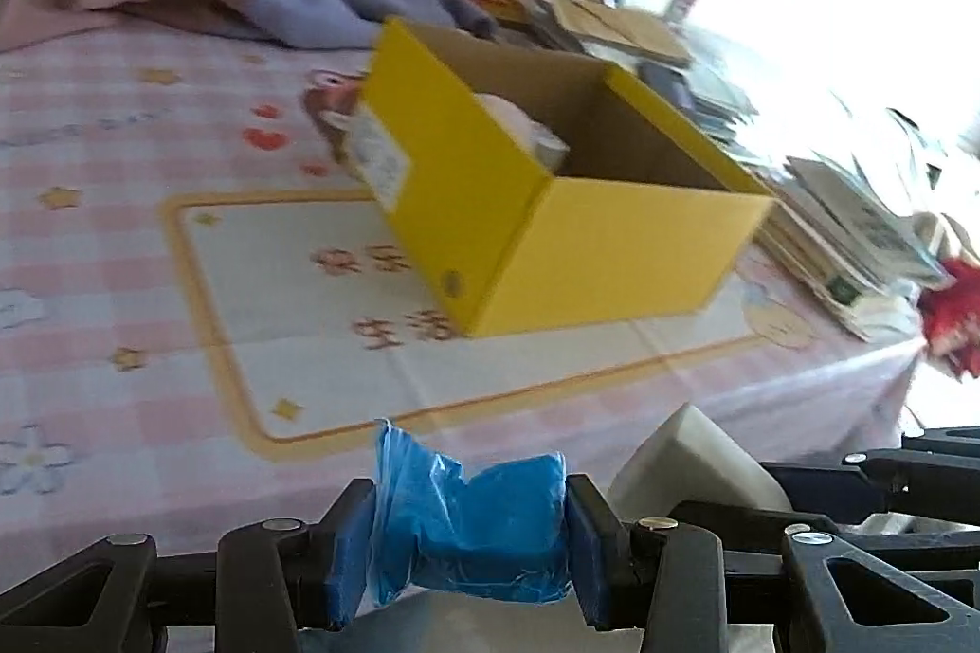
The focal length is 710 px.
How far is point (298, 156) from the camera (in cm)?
52.0
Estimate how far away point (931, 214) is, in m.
1.62
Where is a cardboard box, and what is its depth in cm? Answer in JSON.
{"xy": [649, 213], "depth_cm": 42.8}
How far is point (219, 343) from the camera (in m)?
0.35
